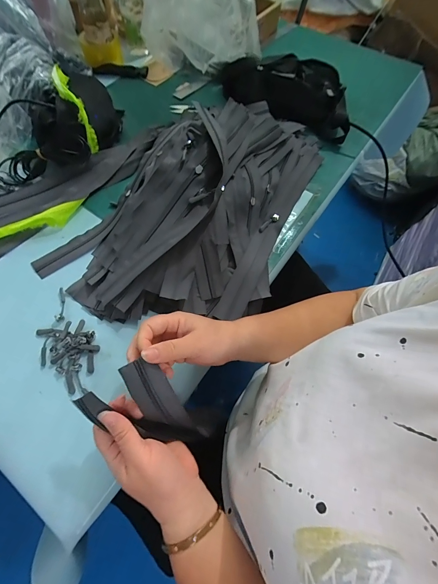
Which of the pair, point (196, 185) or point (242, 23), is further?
point (242, 23)

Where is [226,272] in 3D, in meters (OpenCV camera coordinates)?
(0.011, -0.031, 0.434)

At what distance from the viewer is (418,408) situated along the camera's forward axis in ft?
0.646

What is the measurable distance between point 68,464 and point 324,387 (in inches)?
11.82

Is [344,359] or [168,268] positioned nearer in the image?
[344,359]

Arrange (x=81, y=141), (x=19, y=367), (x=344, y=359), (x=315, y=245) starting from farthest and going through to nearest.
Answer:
(x=315, y=245)
(x=81, y=141)
(x=19, y=367)
(x=344, y=359)

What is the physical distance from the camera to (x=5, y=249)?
1.469ft

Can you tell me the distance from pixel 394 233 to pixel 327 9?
115.9 cm

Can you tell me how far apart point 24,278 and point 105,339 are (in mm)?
174

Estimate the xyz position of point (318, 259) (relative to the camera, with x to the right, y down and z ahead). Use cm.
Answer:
(47.7, -15.9, 135.0)

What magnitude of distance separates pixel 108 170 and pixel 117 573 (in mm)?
1121

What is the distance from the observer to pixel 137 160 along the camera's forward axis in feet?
1.746

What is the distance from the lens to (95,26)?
0.598 meters

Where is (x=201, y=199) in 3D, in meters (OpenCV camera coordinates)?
(-0.026, -0.138, 0.407)

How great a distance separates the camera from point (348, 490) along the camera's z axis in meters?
0.193

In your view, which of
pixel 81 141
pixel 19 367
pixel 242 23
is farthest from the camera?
pixel 242 23

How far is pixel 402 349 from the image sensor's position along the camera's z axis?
0.763 ft

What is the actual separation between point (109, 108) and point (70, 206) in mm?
238

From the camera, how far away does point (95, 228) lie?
18.82 inches

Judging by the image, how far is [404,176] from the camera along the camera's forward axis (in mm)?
1310

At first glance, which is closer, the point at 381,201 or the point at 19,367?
the point at 19,367

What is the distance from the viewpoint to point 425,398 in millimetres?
197

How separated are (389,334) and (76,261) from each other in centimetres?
43.6
